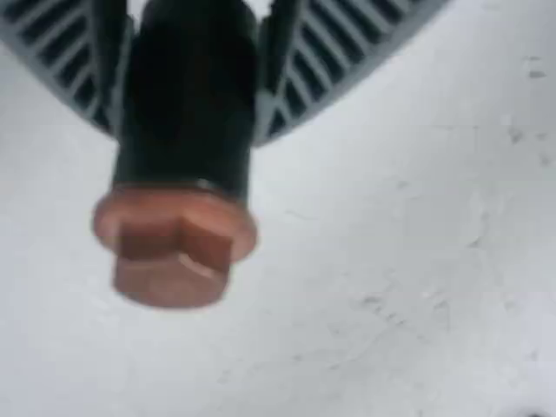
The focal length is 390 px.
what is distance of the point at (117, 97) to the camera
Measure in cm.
11.3 centimetres.
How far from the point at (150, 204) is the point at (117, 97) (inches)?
1.5 inches.
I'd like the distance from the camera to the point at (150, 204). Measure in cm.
9.4 centimetres.
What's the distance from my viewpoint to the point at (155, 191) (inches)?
3.7 inches.
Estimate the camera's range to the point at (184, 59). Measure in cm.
11.0 centimetres.
